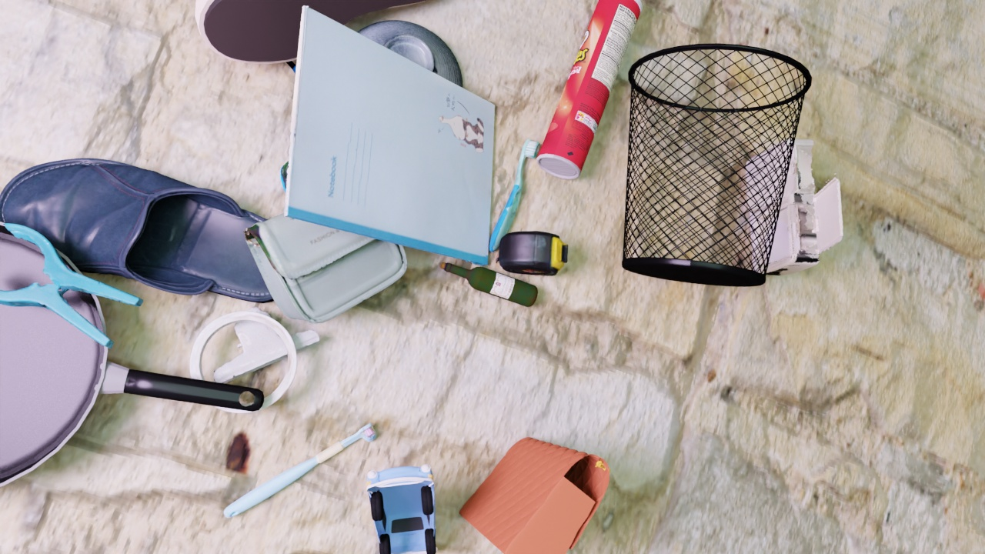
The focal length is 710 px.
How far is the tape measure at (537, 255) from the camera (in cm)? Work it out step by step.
Opposite edges: (498, 250), (567, 255)
Physical span across the view ~ 7.2 cm
Apparent span = sqrt((567 - 498)**2 + (255 - 250)**2) = 69 px
Distance from the camera = focal length * physical span / apparent span = 710 * 7.2 / 69 = 74.1 cm
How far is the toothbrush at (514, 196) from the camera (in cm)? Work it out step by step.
Opposite edges: (533, 140), (494, 251)
Physical span across the view ~ 12.7 cm
Apparent span = sqrt((533 - 494)**2 + (251 - 140)**2) = 118 px
Distance from the camera = focal length * physical span / apparent span = 710 * 12.7 / 118 = 76.4 cm
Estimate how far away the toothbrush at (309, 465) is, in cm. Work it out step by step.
Opposite edges: (223, 514), (375, 429)
Physical span across the view ~ 16.6 cm
Apparent span = sqrt((375 - 223)**2 + (514 - 429)**2) = 174 px
Distance from the camera = focal length * physical span / apparent span = 710 * 16.6 / 174 = 67.7 cm
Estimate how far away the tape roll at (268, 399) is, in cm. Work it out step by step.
Opposite edges: (200, 331), (294, 377)
Physical span across the view ~ 9.7 cm
Apparent span = sqrt((294 - 200)**2 + (377 - 331)**2) = 105 px
Distance from the camera = focal length * physical span / apparent span = 710 * 9.7 / 105 = 65.6 cm
